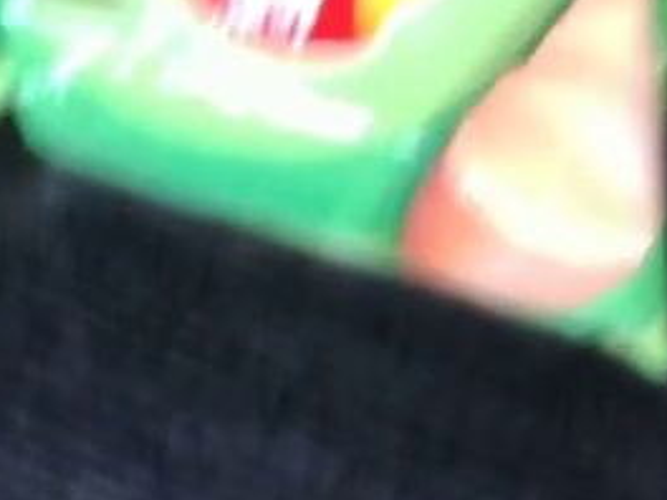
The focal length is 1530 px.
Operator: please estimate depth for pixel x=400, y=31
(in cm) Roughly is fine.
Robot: Around 22 cm.
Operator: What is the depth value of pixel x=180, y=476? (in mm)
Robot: Looks like 291 mm.
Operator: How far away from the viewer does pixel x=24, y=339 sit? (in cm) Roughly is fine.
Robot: Around 29 cm.
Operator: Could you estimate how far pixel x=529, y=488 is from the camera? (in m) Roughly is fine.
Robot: 0.29 m or so.
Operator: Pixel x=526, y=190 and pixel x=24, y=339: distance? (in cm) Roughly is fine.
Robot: 11 cm
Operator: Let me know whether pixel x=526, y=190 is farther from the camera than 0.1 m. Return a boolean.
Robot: true
